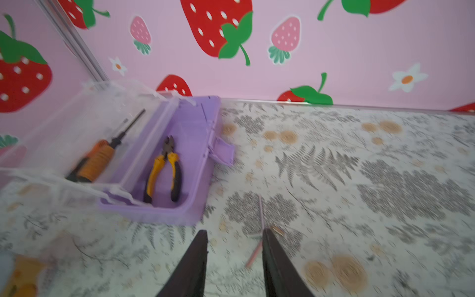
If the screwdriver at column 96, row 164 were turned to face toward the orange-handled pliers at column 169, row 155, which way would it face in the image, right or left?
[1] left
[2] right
[2] right
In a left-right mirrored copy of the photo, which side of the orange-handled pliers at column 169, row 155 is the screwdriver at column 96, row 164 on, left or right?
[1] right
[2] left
[1] right
